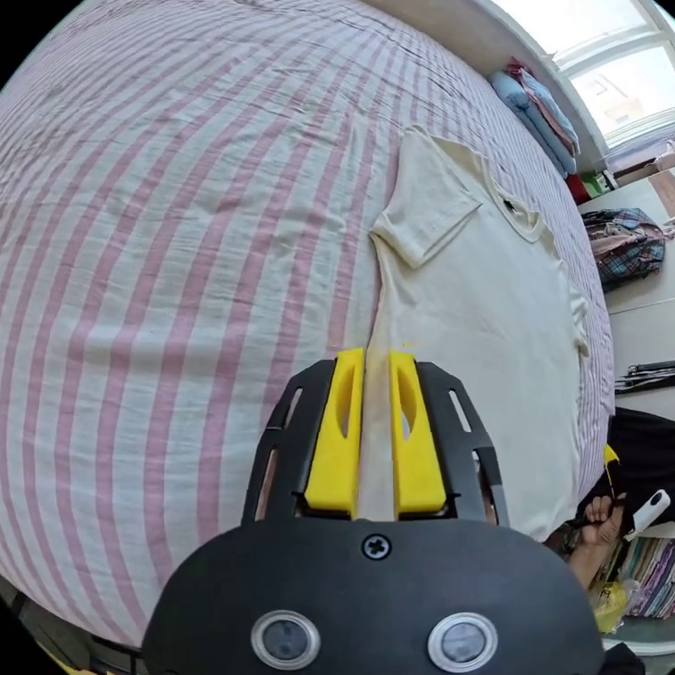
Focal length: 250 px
Any idea how far the surface at (195, 490) is from the surface at (553, 468)?
A. 66cm
B. 34cm
C. 9cm
D. 17cm

A

Any idea how far the surface at (538, 201) is from the surface at (529, 363)?
A. 30cm
B. 73cm
C. 47cm

B

Any idea how far the surface at (497, 196) is from the surface at (205, 467)?
A. 148cm
B. 72cm

B

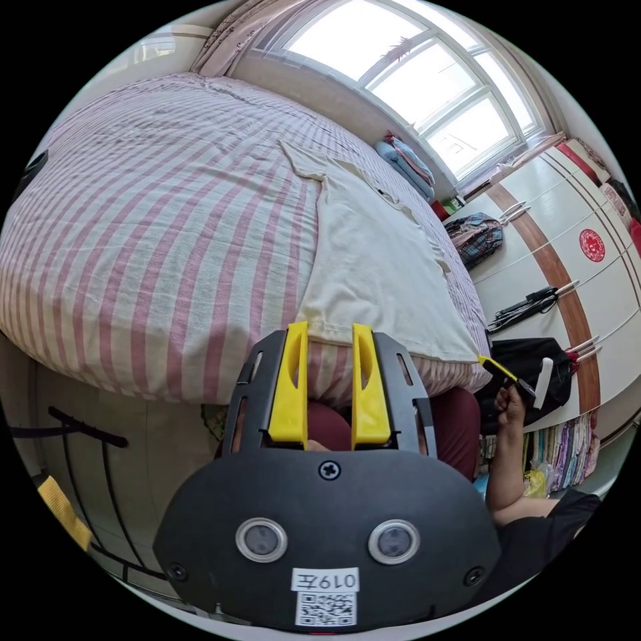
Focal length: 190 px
Any idea how far the surface at (420, 238) is from the surface at (169, 218)?
A. 29cm
B. 97cm
C. 44cm
D. 65cm

B

Any idea how far the surface at (334, 235) is from the surface at (445, 185)?
A. 212cm
B. 331cm

B

Any idea how far the surface at (247, 201) is from the surface at (199, 398)?
A. 52cm
B. 35cm
C. 16cm
D. 24cm

B

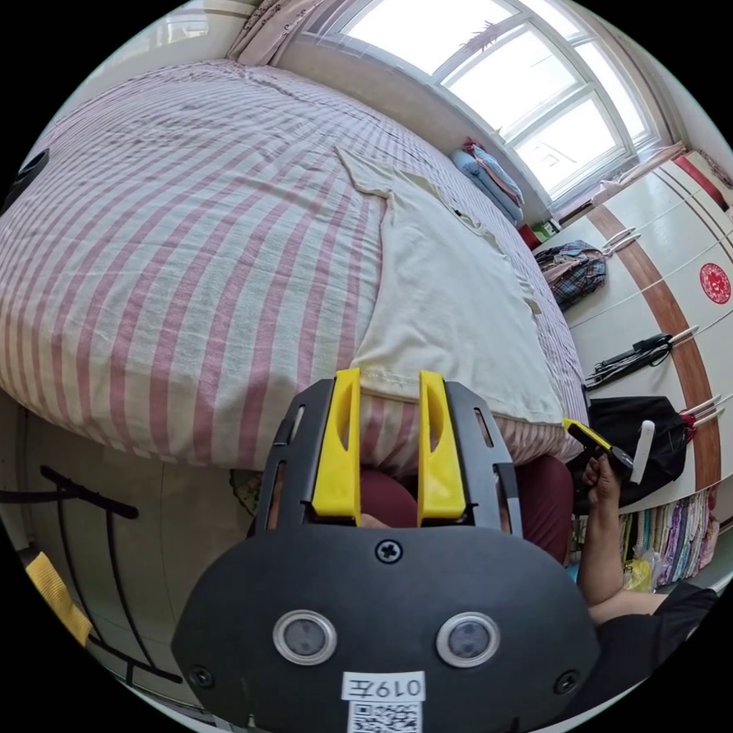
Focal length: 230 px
Any idea how far the surface at (376, 312) is from the surface at (488, 336)?
A. 29cm
B. 57cm

A

Any idea how far the surface at (377, 162) is from the surface at (454, 316)?
A. 64cm
B. 101cm

A

Any idea how far the surface at (559, 214) is from the surface at (553, 437)?
A. 355cm
B. 186cm

A

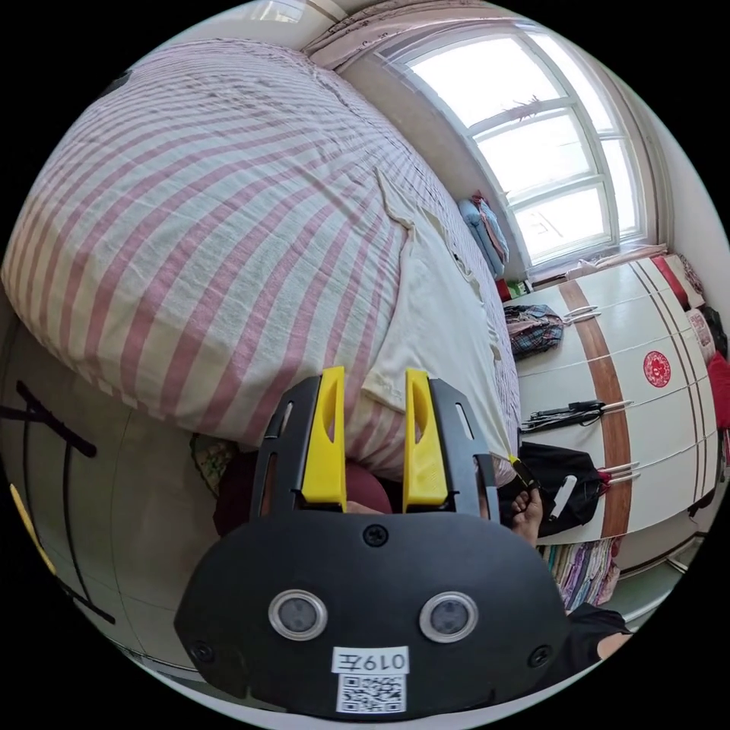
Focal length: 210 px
Any idea how far the surface at (334, 211) is from the surface at (546, 294)?
A. 172cm
B. 342cm

B

Any idea how far the surface at (241, 377) is from the surface at (535, 237)?
A. 1298cm
B. 407cm
C. 727cm

B

Any idea how far the surface at (187, 445) is from the surface at (459, 318)?
A. 63cm
B. 110cm

B

